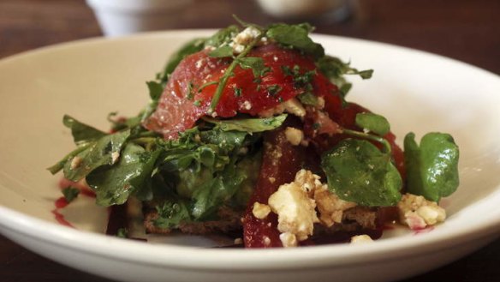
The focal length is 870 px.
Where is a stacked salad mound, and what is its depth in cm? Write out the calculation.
Position in the image: (262, 147)
Endpoints: (67, 126), (457, 171)
Apparent span = sqrt((457 - 67)^2 + (171 - 126)^2) = 393 px
Real span ≈ 14.9 cm
Distance from the camera = focal length * real span / apparent span = 870 * 14.9 / 393 = 33.0 cm
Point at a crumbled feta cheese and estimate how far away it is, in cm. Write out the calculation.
Position in the image: (294, 210)
Endpoints: (282, 185), (306, 237)
Apparent span = sqrt((306 - 282)^2 + (237 - 185)^2) = 57 px
Real span ≈ 2.0 cm
Distance from the camera = focal length * real span / apparent span = 870 * 2.0 / 57 = 30.5 cm
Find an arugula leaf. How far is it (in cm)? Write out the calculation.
Position in the image: (249, 123)
Endpoints: (205, 120), (284, 120)
Apparent span = 284 - 205 = 79 px
Real span ≈ 2.9 cm
Distance from the camera = focal length * real span / apparent span = 870 * 2.9 / 79 = 31.9 cm
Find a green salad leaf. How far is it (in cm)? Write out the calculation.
Position in the image: (361, 174)
Endpoints: (325, 153), (400, 196)
Apparent span = sqrt((400 - 325)^2 + (196 - 153)^2) = 86 px
Real span ≈ 3.2 cm
Distance from the camera = focal length * real span / apparent span = 870 * 3.2 / 86 = 32.4 cm
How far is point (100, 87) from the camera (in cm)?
43.2
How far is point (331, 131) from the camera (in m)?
0.337
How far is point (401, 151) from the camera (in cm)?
36.0
